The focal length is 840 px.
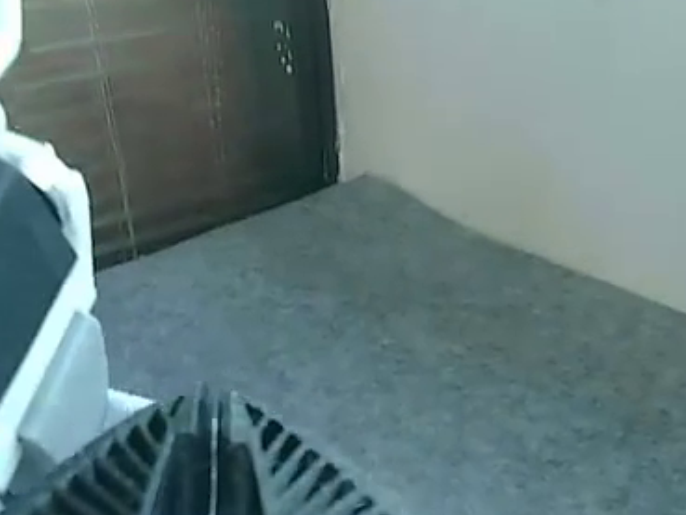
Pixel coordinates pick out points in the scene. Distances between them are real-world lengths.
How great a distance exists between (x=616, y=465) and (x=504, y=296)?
15.9cm

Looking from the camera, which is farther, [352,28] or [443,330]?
[352,28]

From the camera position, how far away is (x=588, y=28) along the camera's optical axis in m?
0.49

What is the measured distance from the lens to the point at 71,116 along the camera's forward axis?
0.61 m

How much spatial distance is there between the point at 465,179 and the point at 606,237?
120 mm

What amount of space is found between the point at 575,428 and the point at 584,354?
65mm

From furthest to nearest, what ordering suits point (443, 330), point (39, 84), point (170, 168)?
point (170, 168) → point (39, 84) → point (443, 330)

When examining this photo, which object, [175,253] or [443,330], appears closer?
[443,330]

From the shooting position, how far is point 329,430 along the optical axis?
1.373ft

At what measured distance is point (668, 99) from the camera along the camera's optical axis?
46.5 centimetres

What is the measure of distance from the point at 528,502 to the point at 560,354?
118 mm

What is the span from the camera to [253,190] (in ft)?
2.38

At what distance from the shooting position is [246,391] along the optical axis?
45.2 cm

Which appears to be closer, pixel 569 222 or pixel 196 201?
pixel 569 222

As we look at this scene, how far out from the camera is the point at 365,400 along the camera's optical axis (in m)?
0.44

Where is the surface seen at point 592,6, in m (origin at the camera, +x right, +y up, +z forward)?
(0.138, 0.140, 0.480)

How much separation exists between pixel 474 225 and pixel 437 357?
0.585 feet

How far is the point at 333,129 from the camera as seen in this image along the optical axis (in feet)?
2.35

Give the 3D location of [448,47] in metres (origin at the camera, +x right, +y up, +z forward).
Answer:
(0.072, 0.144, 0.580)

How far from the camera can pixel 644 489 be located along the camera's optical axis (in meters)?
0.37

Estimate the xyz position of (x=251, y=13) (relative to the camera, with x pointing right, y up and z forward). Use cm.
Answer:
(-7.3, 19.6, 66.9)

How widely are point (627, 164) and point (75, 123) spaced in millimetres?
383

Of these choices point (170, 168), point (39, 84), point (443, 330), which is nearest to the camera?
point (443, 330)
